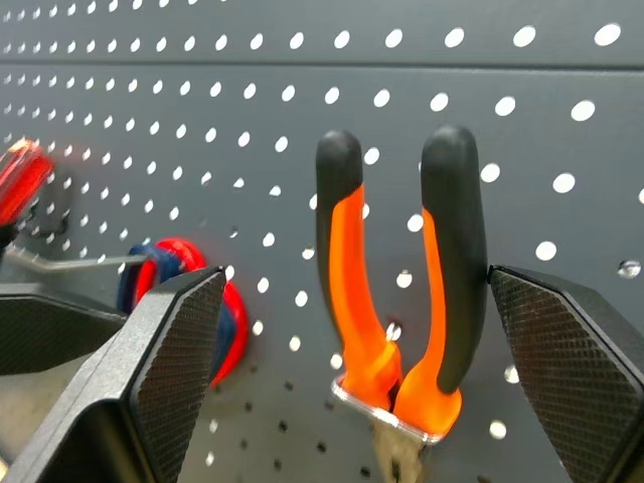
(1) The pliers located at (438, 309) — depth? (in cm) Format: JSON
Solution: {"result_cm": 10.1}
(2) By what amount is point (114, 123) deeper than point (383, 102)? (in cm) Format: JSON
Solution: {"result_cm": 9.1}
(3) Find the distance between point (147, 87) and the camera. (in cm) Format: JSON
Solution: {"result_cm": 23.1}
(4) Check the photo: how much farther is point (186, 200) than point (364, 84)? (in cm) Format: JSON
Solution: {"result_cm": 5.6}
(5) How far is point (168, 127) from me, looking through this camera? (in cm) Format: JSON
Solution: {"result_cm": 22.3}
